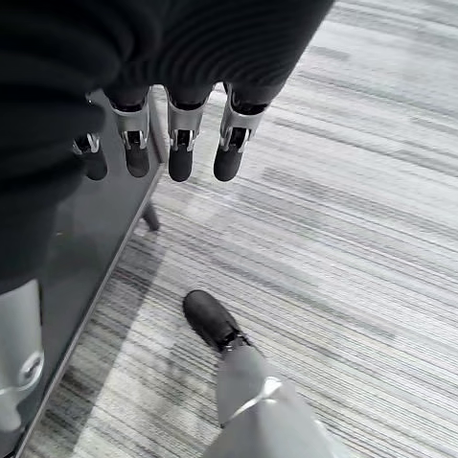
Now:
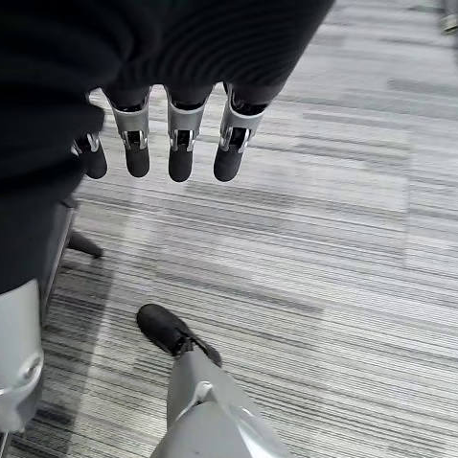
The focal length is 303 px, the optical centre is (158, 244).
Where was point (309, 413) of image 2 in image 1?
[357, 443]
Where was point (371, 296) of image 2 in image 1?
[452, 332]
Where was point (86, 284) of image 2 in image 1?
[136, 255]
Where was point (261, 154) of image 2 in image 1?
[354, 153]
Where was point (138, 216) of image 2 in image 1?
[204, 196]
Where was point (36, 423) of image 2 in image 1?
[60, 389]
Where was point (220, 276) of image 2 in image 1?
[284, 277]
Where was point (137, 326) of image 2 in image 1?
[182, 310]
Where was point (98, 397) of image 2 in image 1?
[127, 374]
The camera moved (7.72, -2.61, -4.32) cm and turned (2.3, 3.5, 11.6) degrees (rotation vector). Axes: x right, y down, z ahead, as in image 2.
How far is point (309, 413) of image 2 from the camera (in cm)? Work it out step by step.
Match in image 1: (357, 443)
Lens distortion: small
Corrected for the turn = (357, 443) rotated by (-2.3, -3.5, -11.6) degrees = (372, 410)
Disparity in x = 372 − 309 = 63 px
Pixels from centre = 372 − 158 = 214 px
Depth = (focal length × move right − pixels from centre × move ahead) ÷ disparity = (303 × 7.72 − 214 × (-4.32)) ÷ 63 = (2339.16 − (-924.48)) ÷ 63 = 3263.64 ÷ 63 = 51.8 cm
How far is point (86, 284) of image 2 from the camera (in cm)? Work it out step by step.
Match in image 1: (136, 255)
Lens distortion: small
Corrected for the turn = (136, 255) rotated by (-2.3, -3.5, -11.6) degrees = (121, 273)
Disparity in x = 121 − 86 = 35 px
Pixels from centre = 121 − 158 = -37 px
Depth = (focal length × move right − pixels from centre × move ahead) ÷ disparity = (303 × 7.72 − (-37) × (-4.32)) ÷ 35 = (2339.16 − 159.84) ÷ 35 = 2179.32 ÷ 35 = 62.3 cm
